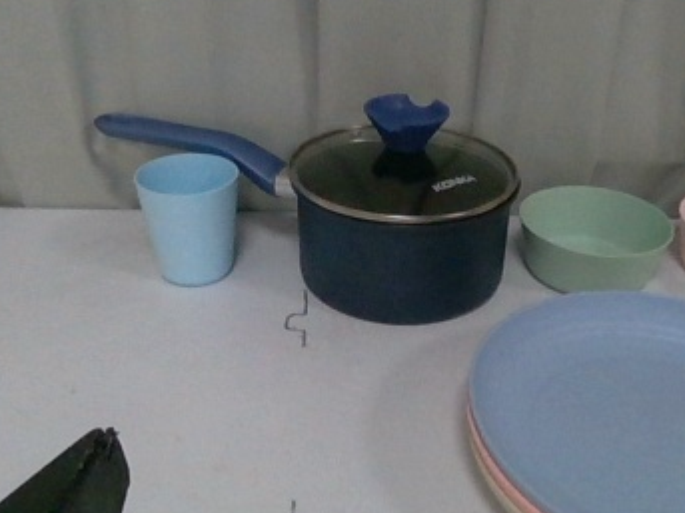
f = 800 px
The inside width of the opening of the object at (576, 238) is 10.4 centimetres.
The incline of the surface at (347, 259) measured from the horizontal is 83°.
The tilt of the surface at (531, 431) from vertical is 75°.
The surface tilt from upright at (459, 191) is 80°.
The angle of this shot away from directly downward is 60°.
